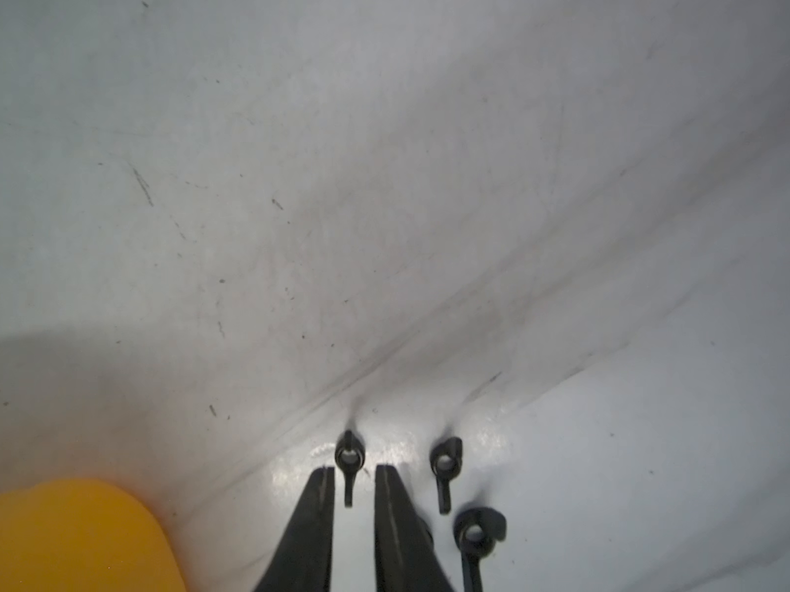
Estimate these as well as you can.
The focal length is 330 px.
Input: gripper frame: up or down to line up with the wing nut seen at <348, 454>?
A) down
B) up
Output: A
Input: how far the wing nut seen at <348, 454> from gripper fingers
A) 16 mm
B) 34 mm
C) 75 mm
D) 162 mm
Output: B
